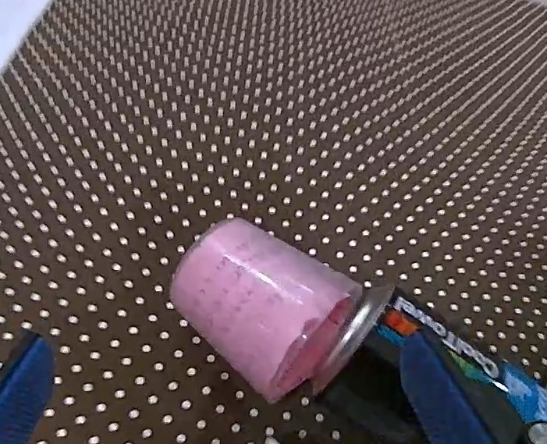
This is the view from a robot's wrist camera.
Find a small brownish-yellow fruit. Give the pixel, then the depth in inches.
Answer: I can't tell, because I don't see any small brownish-yellow fruit.
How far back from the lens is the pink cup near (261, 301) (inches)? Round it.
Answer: about 8 inches
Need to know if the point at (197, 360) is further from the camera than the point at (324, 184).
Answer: no
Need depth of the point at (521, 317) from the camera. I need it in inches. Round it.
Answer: about 11 inches
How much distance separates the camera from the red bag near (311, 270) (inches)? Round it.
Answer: I don't see the red bag anywhere in the frame.
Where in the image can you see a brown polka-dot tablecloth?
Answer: (261, 90)
